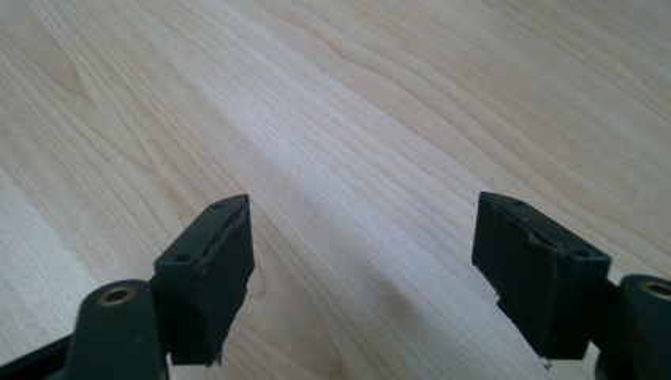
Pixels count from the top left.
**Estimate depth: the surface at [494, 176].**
~0.158 metres

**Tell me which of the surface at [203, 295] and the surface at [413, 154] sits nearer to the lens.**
The surface at [203, 295]

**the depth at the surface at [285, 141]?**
~0.152 metres

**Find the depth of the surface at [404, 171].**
~0.153 metres

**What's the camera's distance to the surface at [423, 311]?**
~0.127 metres

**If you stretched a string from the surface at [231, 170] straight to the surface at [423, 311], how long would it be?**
~0.094 metres

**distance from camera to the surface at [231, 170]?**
~0.143 metres

